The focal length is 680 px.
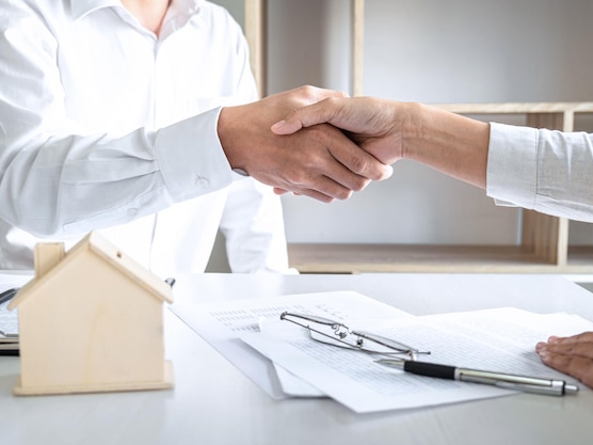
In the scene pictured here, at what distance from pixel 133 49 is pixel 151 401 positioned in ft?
3.61

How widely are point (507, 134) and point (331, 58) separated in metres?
1.34

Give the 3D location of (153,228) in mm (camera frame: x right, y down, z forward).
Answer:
(-335, 15, 1588)

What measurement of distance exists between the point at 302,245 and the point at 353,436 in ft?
5.69

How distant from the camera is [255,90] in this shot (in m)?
1.83

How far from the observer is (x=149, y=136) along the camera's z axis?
3.75 ft

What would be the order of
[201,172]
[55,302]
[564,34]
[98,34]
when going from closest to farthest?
[55,302] → [201,172] → [98,34] → [564,34]

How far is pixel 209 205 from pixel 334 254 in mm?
547

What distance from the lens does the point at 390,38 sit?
2209 millimetres

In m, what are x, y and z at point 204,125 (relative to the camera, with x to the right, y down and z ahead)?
(-0.15, -0.16, 1.09)

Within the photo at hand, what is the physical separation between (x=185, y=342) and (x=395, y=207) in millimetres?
1572

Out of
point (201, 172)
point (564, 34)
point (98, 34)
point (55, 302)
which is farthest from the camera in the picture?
point (564, 34)

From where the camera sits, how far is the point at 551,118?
6.53 ft

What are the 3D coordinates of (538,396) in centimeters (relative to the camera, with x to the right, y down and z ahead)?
(22, 16, 63)

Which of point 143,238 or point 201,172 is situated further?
point 143,238

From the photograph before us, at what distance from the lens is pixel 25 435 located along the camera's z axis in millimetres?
539

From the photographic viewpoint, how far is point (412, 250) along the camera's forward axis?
2170mm

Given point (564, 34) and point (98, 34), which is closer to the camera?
point (98, 34)

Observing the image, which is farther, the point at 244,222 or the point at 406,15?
the point at 406,15

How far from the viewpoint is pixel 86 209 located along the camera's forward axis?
1.19 m

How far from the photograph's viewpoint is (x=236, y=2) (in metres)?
2.14

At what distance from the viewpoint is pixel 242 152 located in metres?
1.13

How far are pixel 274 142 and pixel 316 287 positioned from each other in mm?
253
